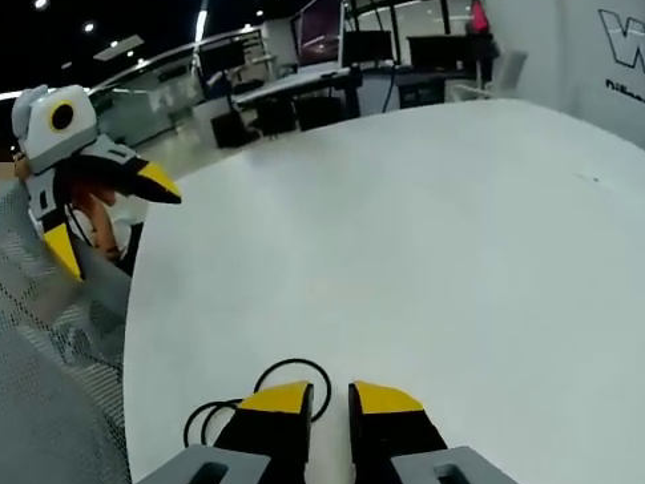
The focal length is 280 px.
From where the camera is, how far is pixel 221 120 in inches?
132.48

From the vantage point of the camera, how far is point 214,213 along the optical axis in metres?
0.324

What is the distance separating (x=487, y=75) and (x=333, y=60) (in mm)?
2078

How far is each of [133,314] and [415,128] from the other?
523 millimetres

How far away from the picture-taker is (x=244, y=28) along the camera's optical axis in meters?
4.067

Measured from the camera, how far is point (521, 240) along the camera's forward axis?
0.651 ft

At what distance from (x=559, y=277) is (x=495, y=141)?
32.7 centimetres

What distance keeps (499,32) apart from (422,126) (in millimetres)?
1980

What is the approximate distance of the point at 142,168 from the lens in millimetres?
203

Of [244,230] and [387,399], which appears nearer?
[387,399]

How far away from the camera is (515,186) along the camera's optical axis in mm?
269

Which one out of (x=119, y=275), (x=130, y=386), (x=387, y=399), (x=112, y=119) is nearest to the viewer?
(x=387, y=399)

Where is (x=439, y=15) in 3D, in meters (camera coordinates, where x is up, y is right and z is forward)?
(2.904, 1.461, 2.482)

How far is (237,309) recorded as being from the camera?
0.194 metres

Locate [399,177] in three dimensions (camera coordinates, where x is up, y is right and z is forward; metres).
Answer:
(0.076, 0.091, 0.318)

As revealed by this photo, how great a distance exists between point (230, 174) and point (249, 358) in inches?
13.11

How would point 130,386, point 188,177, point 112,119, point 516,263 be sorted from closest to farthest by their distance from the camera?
point 130,386 < point 516,263 < point 188,177 < point 112,119

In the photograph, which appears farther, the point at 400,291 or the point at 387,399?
the point at 400,291

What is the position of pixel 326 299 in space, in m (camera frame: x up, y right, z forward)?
(-0.039, 0.003, 0.188)

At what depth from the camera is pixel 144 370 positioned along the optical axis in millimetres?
156

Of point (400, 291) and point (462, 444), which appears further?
point (400, 291)

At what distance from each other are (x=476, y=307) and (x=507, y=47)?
7.464ft

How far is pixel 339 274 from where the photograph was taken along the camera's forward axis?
8.12 inches
